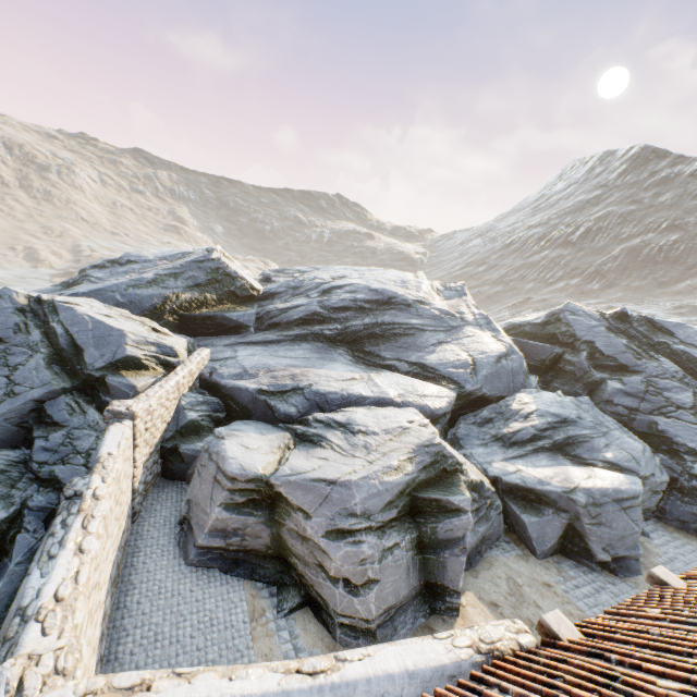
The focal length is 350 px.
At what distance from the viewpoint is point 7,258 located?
66875 millimetres

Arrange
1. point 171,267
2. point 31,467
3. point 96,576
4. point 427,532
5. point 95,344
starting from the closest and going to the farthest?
1. point 96,576
2. point 427,532
3. point 31,467
4. point 95,344
5. point 171,267

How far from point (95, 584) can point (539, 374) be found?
20.9 meters

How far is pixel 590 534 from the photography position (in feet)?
33.6

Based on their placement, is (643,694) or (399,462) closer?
(643,694)

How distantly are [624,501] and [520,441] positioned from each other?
333 cm

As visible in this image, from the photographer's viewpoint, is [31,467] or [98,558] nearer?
[98,558]

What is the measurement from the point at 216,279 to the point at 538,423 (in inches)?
635

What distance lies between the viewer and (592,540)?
33.6ft

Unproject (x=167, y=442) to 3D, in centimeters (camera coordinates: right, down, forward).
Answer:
(-559, 290, 1073)

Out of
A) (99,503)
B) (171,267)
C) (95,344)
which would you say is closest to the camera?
(99,503)

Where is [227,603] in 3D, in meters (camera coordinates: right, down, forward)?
(-2.63, 5.54, 7.56)

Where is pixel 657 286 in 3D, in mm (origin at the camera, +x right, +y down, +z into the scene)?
(57198, -11399, 64562)

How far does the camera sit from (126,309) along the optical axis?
47.6 ft

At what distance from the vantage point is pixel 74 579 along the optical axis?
4.57 meters

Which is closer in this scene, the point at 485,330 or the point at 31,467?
the point at 31,467

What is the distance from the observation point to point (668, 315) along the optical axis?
4222 cm

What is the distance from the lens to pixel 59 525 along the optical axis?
24.9ft

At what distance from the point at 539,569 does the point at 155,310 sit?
17.0 metres

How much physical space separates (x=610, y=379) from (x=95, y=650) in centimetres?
1997

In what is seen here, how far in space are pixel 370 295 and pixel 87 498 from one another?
1471 cm

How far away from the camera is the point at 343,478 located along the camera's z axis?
7688 millimetres

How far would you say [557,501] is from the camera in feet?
34.8
